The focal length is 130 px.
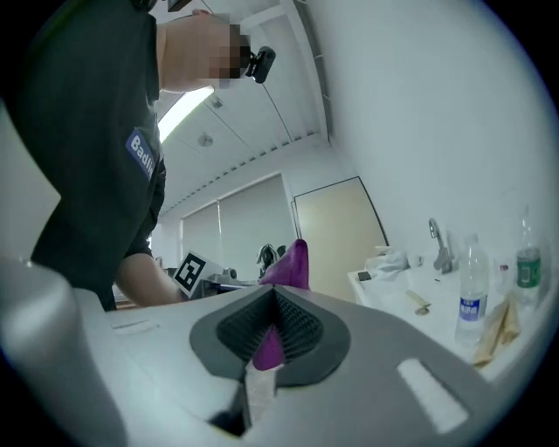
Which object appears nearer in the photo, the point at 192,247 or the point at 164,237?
the point at 192,247

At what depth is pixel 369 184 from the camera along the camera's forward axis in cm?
126.0

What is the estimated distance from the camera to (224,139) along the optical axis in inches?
73.83

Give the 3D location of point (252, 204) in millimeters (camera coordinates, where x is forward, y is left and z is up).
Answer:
(2719, 525, 338)

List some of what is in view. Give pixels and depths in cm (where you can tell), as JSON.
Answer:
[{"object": "cloth", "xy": [293, 259], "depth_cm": 19.2}, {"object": "cabinet", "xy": [428, 300]}]

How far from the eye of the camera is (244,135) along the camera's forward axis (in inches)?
75.05

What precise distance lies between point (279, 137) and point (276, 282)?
8.064 feet

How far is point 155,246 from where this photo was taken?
3897 mm

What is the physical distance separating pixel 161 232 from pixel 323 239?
5.326 meters

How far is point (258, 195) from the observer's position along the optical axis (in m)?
2.696

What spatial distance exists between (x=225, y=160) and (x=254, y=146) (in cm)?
64.4

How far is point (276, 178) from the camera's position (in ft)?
8.538

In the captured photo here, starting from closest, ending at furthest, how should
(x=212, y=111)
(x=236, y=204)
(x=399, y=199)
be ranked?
1. (x=399, y=199)
2. (x=212, y=111)
3. (x=236, y=204)

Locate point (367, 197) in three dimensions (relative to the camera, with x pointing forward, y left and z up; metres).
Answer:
(1.374, -1.050, 0.273)

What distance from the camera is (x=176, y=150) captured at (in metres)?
1.760

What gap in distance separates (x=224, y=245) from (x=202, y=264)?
9.568 ft

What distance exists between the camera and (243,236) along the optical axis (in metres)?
2.692

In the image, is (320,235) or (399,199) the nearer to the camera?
(399,199)
